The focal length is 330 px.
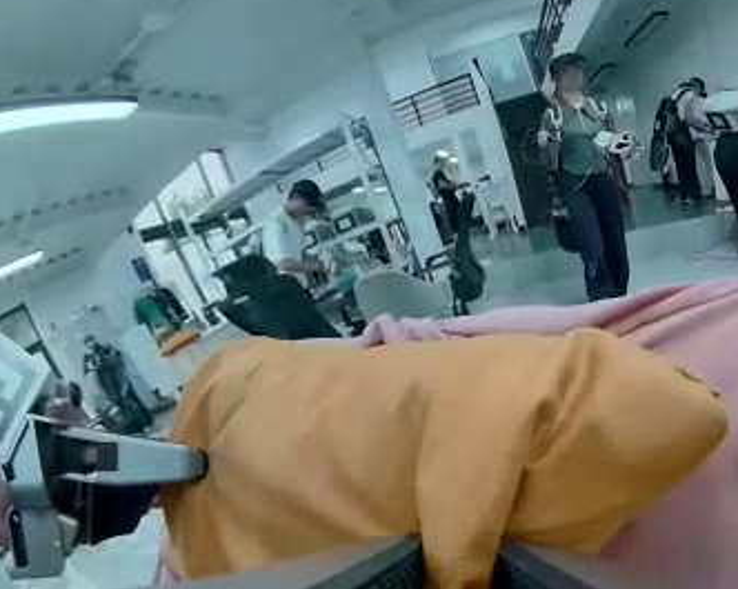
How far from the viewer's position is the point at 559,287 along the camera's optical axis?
8.498 ft

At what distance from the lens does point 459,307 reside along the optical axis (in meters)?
1.64

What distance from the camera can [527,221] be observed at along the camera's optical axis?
4.48 m

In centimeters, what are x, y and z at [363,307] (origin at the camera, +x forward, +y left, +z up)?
(165.3, 2.8, -6.4)

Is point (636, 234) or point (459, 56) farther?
point (459, 56)

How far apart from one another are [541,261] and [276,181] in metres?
2.66

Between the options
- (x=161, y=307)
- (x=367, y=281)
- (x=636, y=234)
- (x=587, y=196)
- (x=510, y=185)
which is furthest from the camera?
(x=161, y=307)

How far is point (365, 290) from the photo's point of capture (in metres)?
1.55

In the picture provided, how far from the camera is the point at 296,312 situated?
5.279ft

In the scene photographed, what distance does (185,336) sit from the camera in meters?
2.91

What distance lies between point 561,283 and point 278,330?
2.35 m

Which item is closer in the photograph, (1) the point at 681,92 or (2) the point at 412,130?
(1) the point at 681,92

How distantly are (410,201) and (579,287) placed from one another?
1.66 metres

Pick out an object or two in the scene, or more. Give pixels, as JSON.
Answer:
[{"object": "pillow", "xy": [394, 421]}]

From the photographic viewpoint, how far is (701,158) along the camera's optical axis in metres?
2.58

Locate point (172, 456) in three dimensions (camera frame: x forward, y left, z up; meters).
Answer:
(0.259, 0.174, -0.127)

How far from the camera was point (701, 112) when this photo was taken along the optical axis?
240.0cm

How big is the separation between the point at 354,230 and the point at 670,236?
279.5 cm
